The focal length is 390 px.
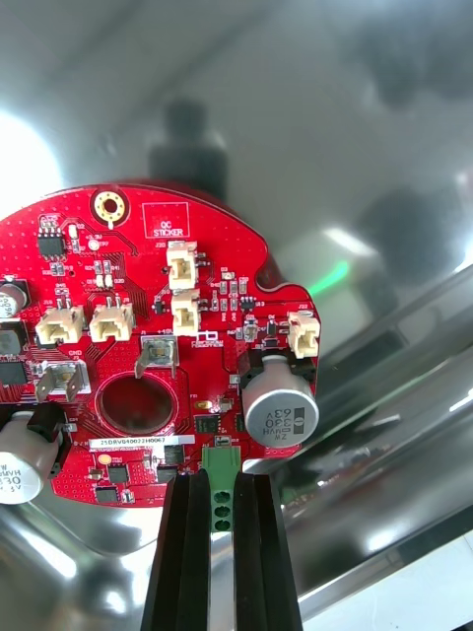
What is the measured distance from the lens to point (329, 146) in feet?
0.326

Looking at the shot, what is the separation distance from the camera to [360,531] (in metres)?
0.124

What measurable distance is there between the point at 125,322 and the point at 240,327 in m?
0.027

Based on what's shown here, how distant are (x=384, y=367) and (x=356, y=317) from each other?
21mm

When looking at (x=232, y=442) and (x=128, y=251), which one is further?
(x=232, y=442)

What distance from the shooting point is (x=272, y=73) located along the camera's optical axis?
9.3 cm

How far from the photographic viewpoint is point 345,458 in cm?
13.0

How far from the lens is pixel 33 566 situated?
0.427 ft

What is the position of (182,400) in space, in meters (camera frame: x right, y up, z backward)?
(-0.012, -0.025, -0.101)

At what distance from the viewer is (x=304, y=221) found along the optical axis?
10.5 centimetres

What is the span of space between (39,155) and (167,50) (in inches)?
1.55

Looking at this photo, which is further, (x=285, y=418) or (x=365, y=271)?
(x=365, y=271)

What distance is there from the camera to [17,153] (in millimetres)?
94

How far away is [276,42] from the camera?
0.091 meters

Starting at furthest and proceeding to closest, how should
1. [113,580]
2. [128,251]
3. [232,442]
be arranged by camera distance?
[113,580]
[232,442]
[128,251]

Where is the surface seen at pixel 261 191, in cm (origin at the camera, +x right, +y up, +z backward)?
(0.9, 3.0, -10.2)

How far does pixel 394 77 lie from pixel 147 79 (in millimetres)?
61

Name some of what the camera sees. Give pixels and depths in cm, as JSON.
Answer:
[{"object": "round red circuit board", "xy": [148, 325], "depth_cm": 9.2}, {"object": "metal tray", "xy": [335, 109], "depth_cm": 9.7}]
